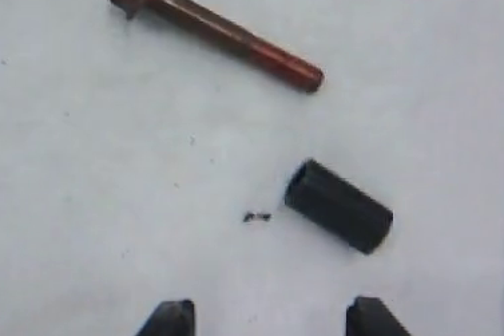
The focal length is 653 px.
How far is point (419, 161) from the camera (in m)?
0.230
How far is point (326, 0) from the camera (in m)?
0.222
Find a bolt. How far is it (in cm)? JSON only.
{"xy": [216, 27], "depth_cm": 21.2}
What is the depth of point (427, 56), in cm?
22.8
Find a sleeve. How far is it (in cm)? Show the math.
Pixel: (337, 206)
Edges: (291, 177), (384, 237)
Size in the image = sqrt((384 - 291)^2 + (237 - 177)^2) = 111 px
Real size ≈ 3.7 cm
Depth = focal length * real size / size in the image = 653 * 3.7 / 111 = 21.8 cm
